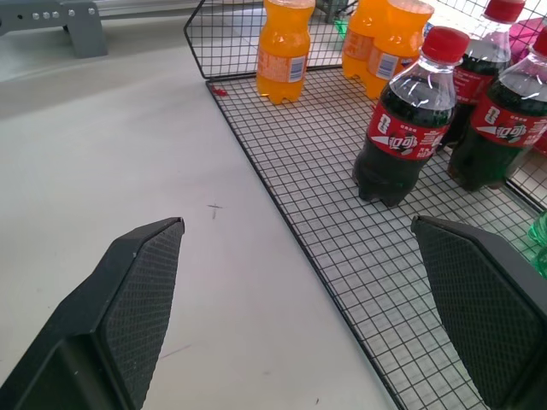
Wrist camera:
Measured across, the cola bottle comes to 61 millimeters.
The longest side of the cola bottle is approximately 154 millimeters.
